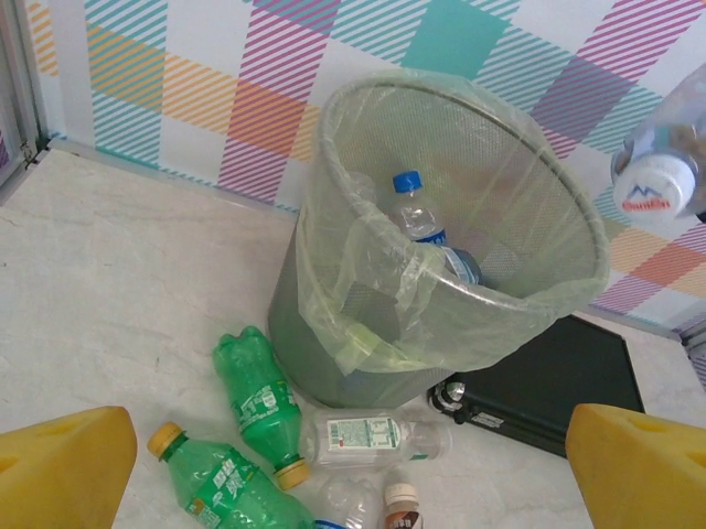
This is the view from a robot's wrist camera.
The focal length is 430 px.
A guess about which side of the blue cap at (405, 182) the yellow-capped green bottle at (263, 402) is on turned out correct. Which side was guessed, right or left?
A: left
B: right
A: left

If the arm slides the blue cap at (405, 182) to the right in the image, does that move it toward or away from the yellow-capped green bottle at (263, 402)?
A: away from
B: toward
A: away from

